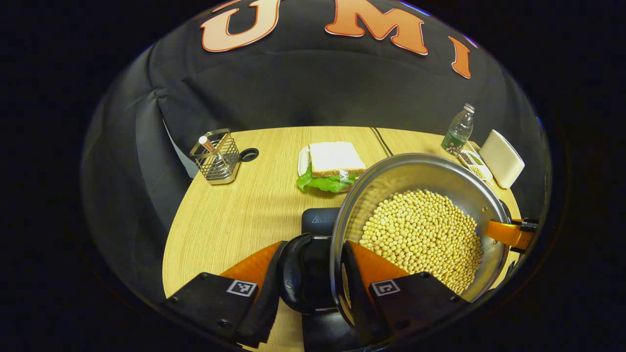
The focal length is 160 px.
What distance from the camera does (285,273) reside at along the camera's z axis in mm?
88

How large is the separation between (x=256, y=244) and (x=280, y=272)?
154 mm

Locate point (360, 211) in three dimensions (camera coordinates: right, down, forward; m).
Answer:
(0.055, 0.044, 0.168)

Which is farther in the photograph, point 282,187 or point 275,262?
point 282,187

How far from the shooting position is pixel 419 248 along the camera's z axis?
0.449ft

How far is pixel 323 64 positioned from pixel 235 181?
1.472 feet

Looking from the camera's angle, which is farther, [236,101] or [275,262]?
[236,101]

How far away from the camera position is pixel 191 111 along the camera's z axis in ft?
1.427

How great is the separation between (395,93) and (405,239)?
0.525m

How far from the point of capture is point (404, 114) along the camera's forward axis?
1.589 feet

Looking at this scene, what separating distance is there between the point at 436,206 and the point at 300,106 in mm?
514

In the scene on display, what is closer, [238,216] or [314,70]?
[238,216]

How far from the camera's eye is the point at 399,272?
72mm

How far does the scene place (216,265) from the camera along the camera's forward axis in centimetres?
18.3

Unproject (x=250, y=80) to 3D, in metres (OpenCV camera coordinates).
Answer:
(-0.208, -0.364, 0.387)

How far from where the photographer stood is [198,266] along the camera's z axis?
0.572ft

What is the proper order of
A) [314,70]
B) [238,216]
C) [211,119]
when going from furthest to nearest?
[211,119] > [314,70] > [238,216]

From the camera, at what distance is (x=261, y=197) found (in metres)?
0.286

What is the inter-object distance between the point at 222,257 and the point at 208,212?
0.374 ft

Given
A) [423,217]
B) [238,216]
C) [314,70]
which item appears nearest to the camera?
[423,217]

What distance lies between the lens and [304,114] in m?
0.521

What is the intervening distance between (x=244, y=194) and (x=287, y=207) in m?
0.100

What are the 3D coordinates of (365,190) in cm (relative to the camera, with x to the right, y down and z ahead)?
(5.6, 1.5, 15.7)
